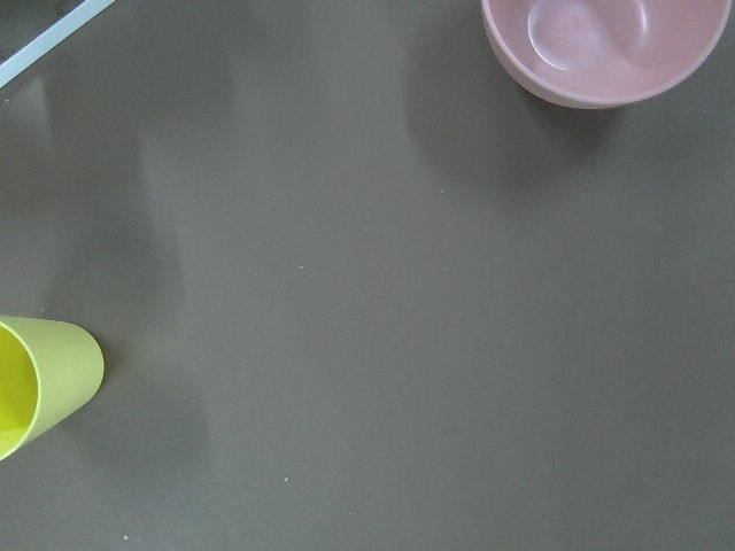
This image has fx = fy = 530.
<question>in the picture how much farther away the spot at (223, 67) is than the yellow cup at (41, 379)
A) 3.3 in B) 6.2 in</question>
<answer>A)</answer>
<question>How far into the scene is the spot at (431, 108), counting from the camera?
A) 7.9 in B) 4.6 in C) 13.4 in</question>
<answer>C)</answer>
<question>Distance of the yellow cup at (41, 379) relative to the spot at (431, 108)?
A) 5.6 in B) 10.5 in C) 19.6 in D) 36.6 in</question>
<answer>B)</answer>
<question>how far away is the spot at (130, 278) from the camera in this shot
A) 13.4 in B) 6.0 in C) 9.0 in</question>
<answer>A)</answer>
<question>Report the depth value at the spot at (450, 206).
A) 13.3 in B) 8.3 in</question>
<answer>A)</answer>
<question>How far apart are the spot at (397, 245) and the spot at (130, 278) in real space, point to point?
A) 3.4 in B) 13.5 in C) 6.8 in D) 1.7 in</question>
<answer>C)</answer>
